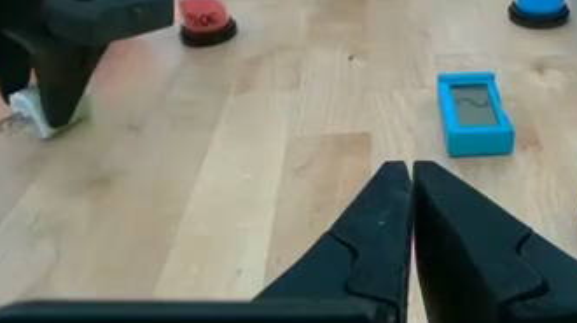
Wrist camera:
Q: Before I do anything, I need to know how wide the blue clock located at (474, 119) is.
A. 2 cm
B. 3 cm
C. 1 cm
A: B
